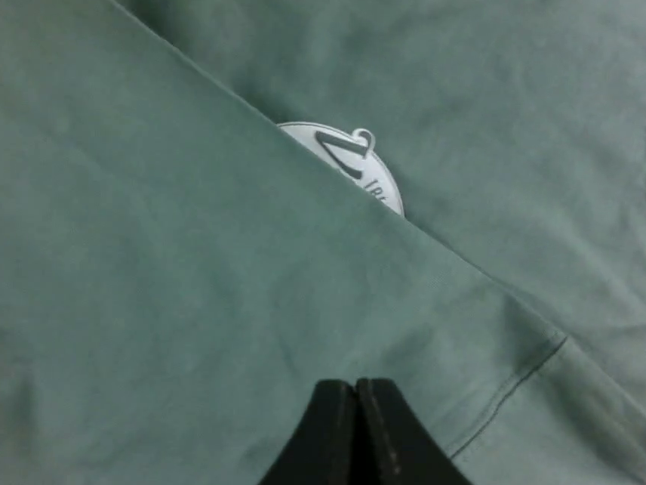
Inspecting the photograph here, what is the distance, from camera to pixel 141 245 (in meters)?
0.252

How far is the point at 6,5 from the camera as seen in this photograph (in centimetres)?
25.0

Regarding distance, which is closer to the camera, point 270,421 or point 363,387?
point 363,387

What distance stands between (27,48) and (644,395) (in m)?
0.271

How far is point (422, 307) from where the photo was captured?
26.2cm

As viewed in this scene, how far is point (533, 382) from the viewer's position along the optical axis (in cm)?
26.6

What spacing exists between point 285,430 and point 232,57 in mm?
141

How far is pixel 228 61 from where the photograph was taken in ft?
0.847

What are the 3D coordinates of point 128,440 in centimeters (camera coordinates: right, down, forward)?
(-7.1, 7.2, 25.2)

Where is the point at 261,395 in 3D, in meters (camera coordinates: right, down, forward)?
(-0.023, 0.057, 0.255)

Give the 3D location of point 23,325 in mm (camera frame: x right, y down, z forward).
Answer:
(-106, 29, 245)

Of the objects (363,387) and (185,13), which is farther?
(185,13)

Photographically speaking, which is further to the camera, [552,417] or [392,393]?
[552,417]

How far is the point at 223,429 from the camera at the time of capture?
0.254 m

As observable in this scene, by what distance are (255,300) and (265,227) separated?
1.09 inches

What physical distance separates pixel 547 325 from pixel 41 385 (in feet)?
0.626

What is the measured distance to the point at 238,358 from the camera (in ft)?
0.836

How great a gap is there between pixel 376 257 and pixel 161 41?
0.113 metres

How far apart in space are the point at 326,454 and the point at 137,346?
177 mm

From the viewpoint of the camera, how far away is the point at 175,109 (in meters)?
0.255

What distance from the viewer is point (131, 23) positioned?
25.4cm
